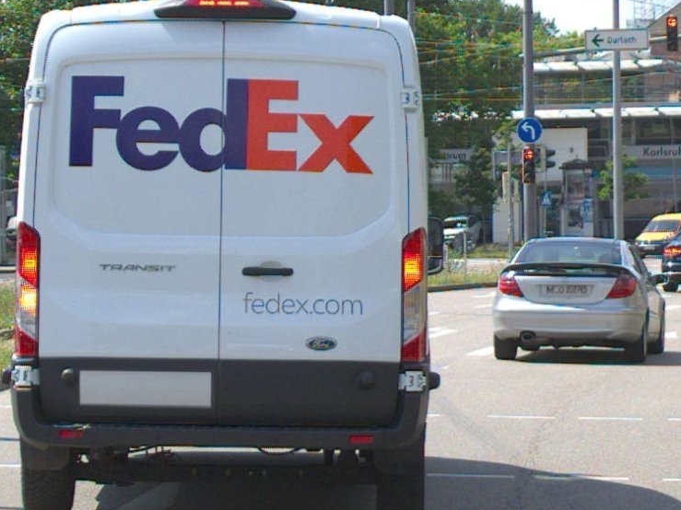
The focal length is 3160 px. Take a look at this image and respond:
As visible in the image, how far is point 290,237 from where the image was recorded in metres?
14.4

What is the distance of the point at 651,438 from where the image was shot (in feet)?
72.9

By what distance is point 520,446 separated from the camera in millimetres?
21513

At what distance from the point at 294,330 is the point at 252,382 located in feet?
1.00

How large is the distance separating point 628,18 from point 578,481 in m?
55.5

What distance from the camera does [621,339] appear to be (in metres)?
34.4

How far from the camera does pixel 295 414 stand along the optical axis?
14.3 m

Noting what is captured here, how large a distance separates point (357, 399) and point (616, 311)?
791 inches

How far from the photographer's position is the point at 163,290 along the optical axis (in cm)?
1435

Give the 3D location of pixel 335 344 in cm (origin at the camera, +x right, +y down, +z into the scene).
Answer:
(-2, 40, 1431)

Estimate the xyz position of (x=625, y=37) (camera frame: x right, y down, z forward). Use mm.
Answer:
(6652, -5050, 73695)

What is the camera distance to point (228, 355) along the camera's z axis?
46.9ft

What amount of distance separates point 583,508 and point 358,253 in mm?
3077

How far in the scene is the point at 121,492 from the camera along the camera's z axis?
1538 cm

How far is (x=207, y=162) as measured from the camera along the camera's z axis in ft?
47.2

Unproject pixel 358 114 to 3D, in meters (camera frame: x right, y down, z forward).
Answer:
(0.08, -0.64, 14.44)
